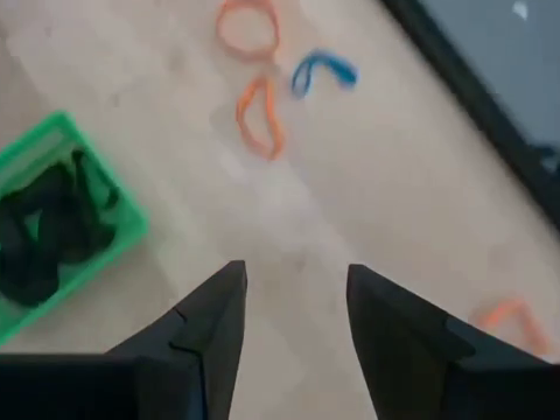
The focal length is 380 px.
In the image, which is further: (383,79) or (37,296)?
(383,79)

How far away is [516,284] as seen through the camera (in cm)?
33.8

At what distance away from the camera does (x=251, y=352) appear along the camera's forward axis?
1.046ft

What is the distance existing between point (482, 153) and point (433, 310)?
316 mm

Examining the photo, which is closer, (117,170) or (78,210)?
(78,210)

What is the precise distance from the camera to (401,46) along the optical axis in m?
0.349

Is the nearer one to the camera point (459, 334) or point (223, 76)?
point (459, 334)

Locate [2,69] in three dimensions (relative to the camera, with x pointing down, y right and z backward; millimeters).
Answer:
(-126, -249, -324)

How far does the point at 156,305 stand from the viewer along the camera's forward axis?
317 mm

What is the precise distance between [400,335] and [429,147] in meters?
0.301

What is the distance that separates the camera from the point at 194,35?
338 mm

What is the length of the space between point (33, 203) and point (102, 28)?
16.9 cm

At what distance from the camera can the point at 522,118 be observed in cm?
34.6

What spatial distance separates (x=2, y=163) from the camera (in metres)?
0.269

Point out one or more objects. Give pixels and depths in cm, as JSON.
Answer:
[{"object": "green basket", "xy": [18, 245], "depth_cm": 28.8}]

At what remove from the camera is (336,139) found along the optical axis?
338mm

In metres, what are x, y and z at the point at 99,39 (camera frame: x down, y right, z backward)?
(-0.155, -0.163, -0.332)

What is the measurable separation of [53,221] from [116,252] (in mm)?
65
